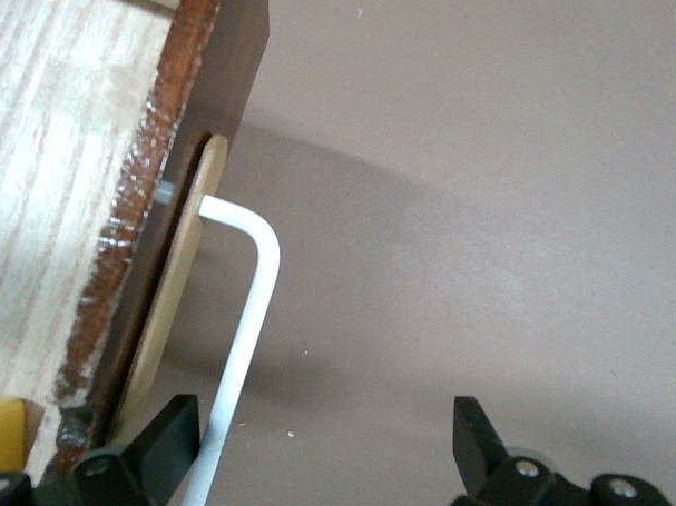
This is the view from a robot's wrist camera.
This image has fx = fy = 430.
With the gripper as reference, the yellow block sits to the left.
Depth-wise, along the approach, the yellow block lies in front of the fingers by 1.1 centimetres.
